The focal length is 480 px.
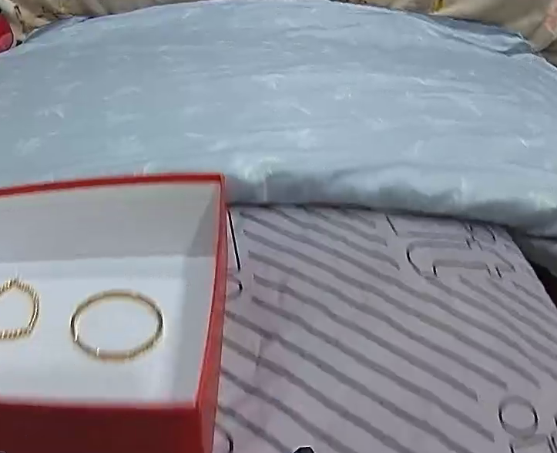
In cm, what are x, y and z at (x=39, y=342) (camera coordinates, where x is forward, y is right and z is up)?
(25.8, -14.5, -6.8)

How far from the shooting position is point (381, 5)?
1053 millimetres

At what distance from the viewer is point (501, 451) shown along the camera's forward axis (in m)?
0.213

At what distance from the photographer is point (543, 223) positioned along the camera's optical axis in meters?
0.399

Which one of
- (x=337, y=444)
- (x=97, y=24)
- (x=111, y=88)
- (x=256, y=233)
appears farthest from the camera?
(x=97, y=24)

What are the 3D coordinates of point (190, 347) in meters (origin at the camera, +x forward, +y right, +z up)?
(0.263, -0.050, -0.069)

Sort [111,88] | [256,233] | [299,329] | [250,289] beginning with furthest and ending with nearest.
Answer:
[111,88] > [256,233] > [250,289] > [299,329]

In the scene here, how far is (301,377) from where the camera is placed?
0.819ft

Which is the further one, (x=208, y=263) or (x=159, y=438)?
(x=208, y=263)

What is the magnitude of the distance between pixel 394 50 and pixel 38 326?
76.0 centimetres

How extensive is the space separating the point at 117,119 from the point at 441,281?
0.350 meters

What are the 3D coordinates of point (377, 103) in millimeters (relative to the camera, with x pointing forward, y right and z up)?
(544, 120, 146)

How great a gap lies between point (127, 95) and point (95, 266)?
292 millimetres

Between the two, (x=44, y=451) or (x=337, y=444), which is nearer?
(x=44, y=451)

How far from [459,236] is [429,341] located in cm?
13.7

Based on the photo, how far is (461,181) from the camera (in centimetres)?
39.7

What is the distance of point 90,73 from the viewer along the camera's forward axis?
0.642 m

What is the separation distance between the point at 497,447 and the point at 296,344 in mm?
130

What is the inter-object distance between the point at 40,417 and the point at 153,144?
0.997 feet

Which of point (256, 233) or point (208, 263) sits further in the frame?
point (256, 233)

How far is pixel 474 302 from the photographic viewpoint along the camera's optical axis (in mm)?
311

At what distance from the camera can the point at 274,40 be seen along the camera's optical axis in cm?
79.3

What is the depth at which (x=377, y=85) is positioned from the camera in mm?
604
